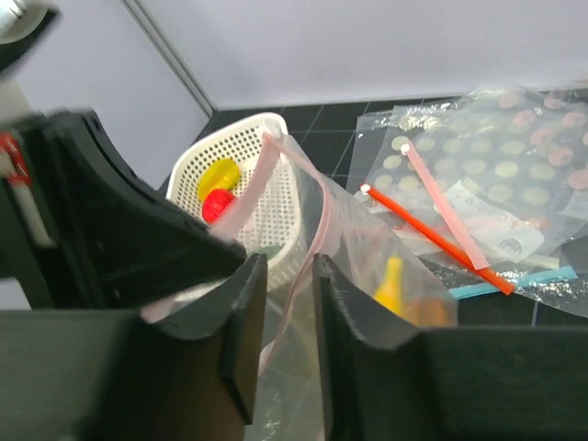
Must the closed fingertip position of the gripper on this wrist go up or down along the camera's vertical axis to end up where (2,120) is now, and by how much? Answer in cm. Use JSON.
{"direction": "up", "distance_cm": 5.8}

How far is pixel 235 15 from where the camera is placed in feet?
2.274

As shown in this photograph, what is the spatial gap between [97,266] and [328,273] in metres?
0.119

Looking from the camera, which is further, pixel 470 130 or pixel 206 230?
pixel 470 130

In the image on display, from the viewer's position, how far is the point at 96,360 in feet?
0.104

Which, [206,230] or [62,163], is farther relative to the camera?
[206,230]

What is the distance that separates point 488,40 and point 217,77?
584 millimetres

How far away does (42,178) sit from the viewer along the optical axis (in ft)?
0.467

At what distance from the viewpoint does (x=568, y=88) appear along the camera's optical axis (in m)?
0.510

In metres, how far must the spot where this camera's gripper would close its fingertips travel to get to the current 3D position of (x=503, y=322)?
0.337

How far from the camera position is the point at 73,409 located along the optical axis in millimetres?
29

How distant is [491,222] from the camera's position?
1.459 ft

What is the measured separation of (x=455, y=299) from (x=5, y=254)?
0.408m

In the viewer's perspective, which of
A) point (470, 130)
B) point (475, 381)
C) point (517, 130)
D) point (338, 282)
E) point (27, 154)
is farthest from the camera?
point (470, 130)

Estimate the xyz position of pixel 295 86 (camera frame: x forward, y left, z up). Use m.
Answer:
(0.779, 0.000, 0.289)

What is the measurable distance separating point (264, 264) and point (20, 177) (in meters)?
0.101

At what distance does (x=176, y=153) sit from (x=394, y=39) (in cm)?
58.3

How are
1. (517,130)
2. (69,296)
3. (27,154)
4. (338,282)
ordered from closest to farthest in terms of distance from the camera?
(338,282), (27,154), (69,296), (517,130)

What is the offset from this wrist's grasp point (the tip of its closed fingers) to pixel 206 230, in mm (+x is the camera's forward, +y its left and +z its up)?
(62, 50, 12)

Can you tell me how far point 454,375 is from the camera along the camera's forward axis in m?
0.031

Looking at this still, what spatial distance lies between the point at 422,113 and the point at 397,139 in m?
0.062

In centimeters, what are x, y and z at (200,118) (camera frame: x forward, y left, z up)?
(96.2, 25.4, 27.1)

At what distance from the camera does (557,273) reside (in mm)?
383

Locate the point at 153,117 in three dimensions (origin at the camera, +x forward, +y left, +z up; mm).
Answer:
(852, 337, 245)

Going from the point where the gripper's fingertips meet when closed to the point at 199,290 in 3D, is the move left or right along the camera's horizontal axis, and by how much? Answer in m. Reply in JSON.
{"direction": "left", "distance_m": 0.053}

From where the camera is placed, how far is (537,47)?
0.518m

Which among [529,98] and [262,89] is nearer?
[529,98]
